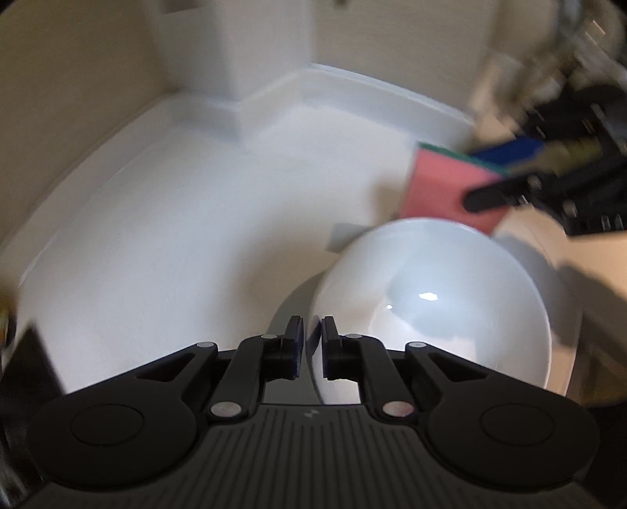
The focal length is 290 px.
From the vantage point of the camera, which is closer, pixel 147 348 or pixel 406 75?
pixel 147 348

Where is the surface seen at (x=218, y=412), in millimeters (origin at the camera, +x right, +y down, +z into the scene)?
(-22, 35, 57)

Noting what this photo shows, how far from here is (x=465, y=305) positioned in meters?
0.195

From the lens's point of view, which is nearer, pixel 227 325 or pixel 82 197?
pixel 227 325

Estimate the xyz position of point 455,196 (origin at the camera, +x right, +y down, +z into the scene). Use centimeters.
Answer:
(9.6, -4.1, 18.2)

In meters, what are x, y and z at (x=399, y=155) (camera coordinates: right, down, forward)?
(0.095, -0.113, 0.306)

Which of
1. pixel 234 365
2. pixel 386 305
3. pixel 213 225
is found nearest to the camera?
pixel 234 365

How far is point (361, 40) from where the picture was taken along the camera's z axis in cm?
28.8

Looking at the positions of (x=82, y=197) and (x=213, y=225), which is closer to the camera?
(x=213, y=225)

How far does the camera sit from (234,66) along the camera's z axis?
28.7cm

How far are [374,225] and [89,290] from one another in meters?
0.286

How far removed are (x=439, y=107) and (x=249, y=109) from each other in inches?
9.48

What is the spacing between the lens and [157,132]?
0.344m

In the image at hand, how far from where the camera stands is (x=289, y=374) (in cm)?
10.3

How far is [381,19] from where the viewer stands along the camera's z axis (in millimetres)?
250

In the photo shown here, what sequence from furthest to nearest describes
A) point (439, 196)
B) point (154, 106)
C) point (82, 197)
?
point (154, 106)
point (82, 197)
point (439, 196)

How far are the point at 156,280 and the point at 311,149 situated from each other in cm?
21.0

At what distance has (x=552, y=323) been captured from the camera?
0.201m

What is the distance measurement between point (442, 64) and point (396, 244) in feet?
0.782

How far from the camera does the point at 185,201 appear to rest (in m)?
0.278

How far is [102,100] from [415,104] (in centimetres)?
41.1

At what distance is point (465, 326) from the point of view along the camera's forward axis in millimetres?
193

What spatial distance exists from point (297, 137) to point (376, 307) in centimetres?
21.9
